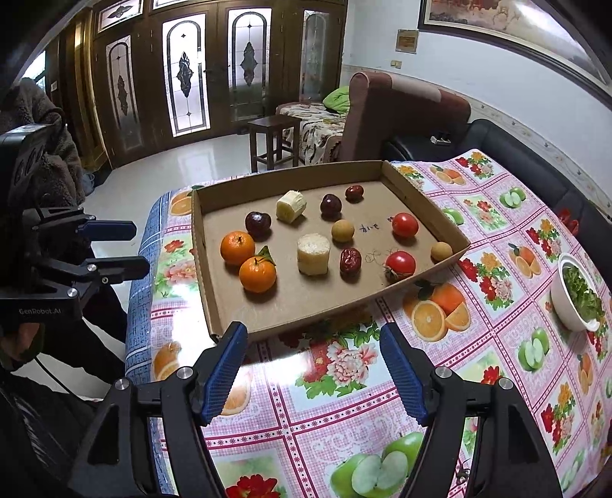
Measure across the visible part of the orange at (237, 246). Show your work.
Real size ≈ 3.6 cm
Opposite edges: (222, 258), (251, 236)
Size in the image = √((251 − 222)² + (258 − 236)²) = 36 px
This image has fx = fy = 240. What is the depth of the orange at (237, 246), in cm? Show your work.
Depth = focal length × real size / size in the image = 240 × 3.6 / 36 = 24.0 cm
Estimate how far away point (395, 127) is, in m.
1.224
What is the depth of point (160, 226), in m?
0.270
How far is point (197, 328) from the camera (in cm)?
18.9
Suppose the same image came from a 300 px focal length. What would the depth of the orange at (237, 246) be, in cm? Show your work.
Depth = focal length × real size / size in the image = 300 × 3.6 / 36 = 30.0 cm
